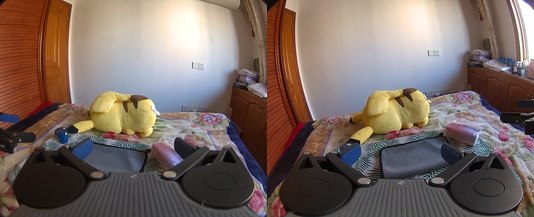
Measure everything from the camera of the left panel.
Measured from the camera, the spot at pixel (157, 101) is 1658 millimeters away.
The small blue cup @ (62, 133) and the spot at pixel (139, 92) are 1285 millimeters apart.
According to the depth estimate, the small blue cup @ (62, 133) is 509 millimeters from the camera.
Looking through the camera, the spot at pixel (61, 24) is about 1312 millimeters away.
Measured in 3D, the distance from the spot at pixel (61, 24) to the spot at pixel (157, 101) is 1896 millimeters.
